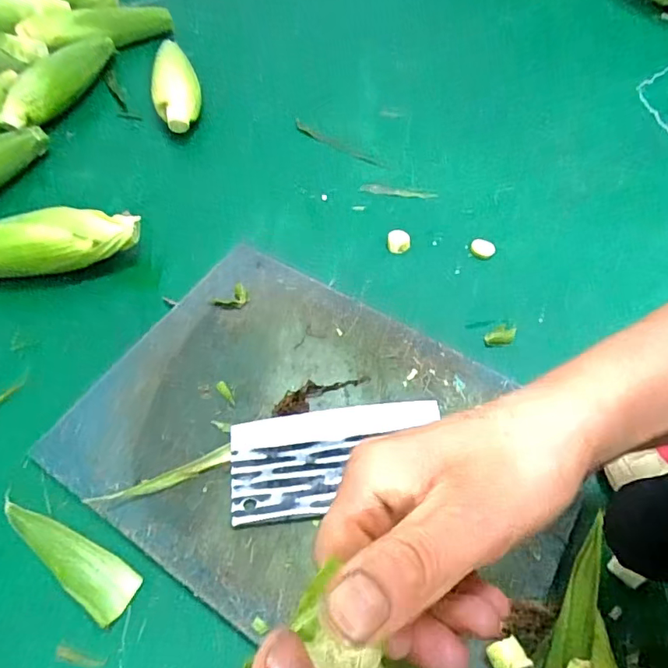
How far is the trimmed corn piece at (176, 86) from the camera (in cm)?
75.0
